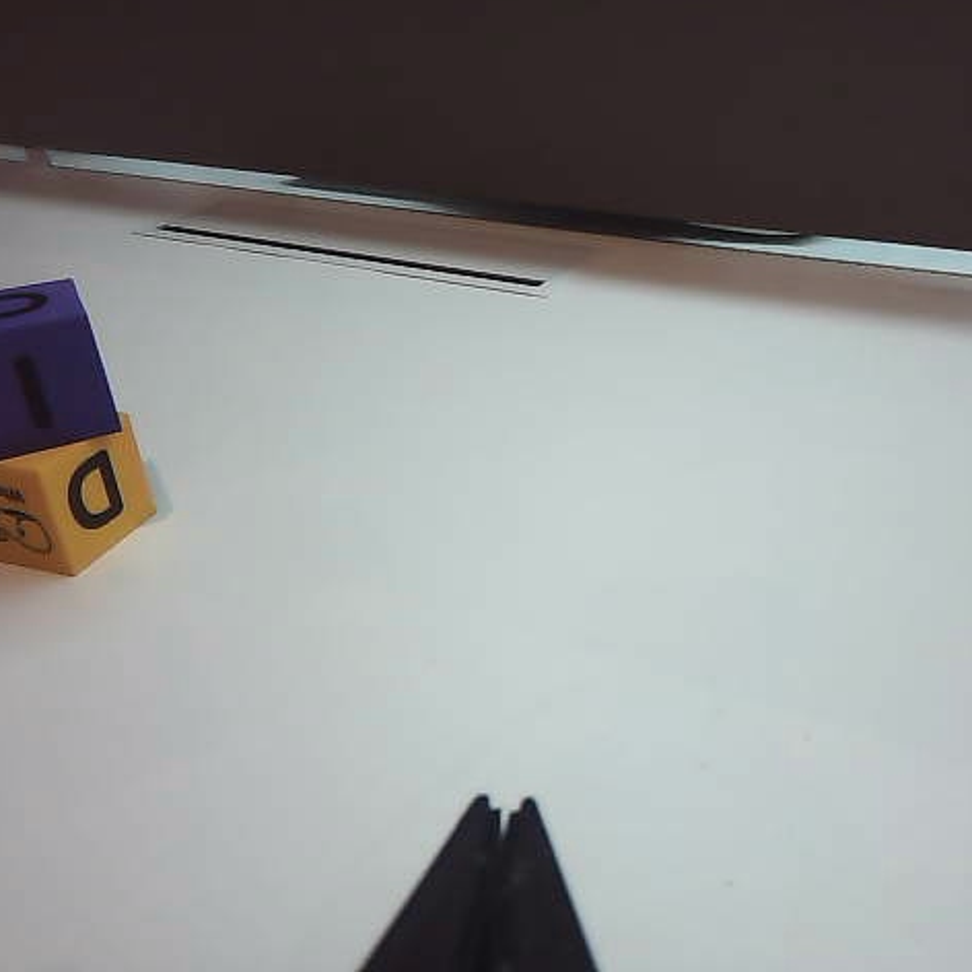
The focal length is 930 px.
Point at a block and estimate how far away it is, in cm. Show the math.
Pixel: (19, 349)
Endpoints: (5, 289), (44, 447)
Span in the image = sqrt((44 - 5)^2 + (447 - 289)^2) = 163 px
True span: about 6.5 cm
Depth = focal length * true span / span in the image = 930 * 6.5 / 163 = 37.1 cm
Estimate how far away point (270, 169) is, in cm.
89.3
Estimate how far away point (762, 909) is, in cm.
25.4
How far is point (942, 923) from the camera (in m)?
0.25
